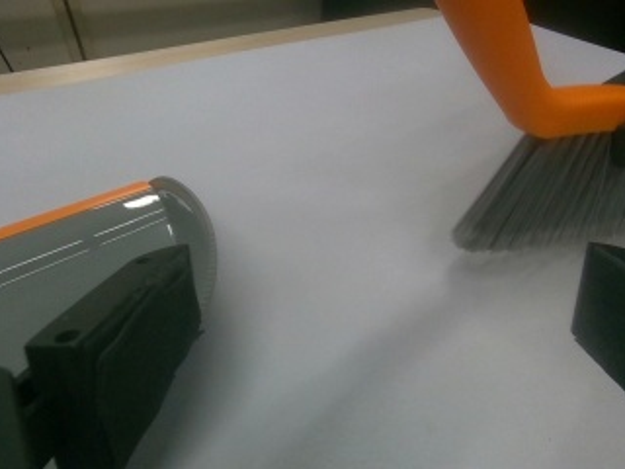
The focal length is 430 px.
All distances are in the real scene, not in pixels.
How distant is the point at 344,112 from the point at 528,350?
227mm

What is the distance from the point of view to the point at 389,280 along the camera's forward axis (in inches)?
7.98

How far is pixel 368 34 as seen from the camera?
1.599 ft

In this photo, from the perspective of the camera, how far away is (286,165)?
0.27 meters

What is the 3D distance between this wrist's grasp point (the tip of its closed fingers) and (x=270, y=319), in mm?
86

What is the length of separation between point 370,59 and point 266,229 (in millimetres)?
277

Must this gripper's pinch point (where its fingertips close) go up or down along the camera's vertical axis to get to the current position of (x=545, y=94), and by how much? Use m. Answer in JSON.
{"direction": "up", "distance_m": 0.062}

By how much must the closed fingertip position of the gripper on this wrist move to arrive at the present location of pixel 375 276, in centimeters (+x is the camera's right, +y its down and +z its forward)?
(1.3, 1.3, 9.2)

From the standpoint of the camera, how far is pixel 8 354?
0.17 m

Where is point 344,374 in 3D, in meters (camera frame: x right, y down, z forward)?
(0.013, 0.055, 0.166)

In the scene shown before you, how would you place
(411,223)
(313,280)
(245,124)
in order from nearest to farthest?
1. (313,280)
2. (411,223)
3. (245,124)

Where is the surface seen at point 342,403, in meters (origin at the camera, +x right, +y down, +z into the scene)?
(0.011, 0.063, 0.157)

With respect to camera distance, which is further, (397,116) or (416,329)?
(397,116)

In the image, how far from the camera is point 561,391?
0.526 ft

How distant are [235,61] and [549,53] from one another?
0.36 meters

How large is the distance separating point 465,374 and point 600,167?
0.388ft

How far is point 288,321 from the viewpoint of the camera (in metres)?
0.18

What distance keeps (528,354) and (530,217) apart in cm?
6.4

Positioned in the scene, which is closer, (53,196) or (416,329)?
(416,329)

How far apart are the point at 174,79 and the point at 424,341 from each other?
0.999 ft

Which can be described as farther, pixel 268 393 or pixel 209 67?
pixel 209 67

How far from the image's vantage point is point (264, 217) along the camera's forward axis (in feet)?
0.77

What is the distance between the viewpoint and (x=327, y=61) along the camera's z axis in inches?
16.26

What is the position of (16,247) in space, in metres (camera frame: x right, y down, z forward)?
(-0.137, 0.006, 0.206)

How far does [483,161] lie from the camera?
28.7 centimetres

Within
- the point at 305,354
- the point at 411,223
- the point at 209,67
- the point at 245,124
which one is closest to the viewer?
the point at 305,354

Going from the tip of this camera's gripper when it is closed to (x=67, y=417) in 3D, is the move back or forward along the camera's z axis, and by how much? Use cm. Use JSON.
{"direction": "back", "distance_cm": 5.3}
